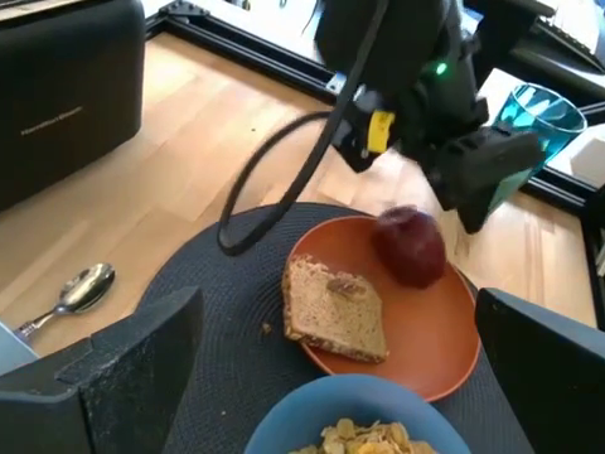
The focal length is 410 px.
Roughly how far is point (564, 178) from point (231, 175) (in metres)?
0.521

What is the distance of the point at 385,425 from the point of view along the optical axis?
29.4cm

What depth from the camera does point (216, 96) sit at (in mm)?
574

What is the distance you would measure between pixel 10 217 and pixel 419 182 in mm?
479

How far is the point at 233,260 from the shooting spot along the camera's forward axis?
40.7cm

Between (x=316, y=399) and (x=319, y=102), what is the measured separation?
46.3 cm

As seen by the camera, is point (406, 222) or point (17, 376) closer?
point (17, 376)

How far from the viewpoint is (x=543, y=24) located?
84.8cm

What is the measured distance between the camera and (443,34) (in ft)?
0.873

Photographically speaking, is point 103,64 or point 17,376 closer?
point 17,376

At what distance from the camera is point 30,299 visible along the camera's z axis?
1.092 feet

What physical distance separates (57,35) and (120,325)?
0.315 metres

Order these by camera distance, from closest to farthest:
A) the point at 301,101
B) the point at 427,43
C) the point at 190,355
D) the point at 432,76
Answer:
the point at 190,355 → the point at 427,43 → the point at 432,76 → the point at 301,101

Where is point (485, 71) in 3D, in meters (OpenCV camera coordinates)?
(0.400, -0.340, 0.890)

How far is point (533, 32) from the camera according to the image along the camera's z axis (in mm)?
857

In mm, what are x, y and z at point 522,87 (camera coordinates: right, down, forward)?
(258, -163, 477)

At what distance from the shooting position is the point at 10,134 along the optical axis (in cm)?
31.8

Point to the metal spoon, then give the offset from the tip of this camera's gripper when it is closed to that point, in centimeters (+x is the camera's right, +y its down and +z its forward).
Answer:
[76,296], offset (-19.6, 3.7, 22.3)

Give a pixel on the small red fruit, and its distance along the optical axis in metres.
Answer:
(410,245), 0.386 metres

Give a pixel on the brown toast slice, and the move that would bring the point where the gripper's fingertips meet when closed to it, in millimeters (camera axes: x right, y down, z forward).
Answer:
(334,310), offset (19, 55, 257)
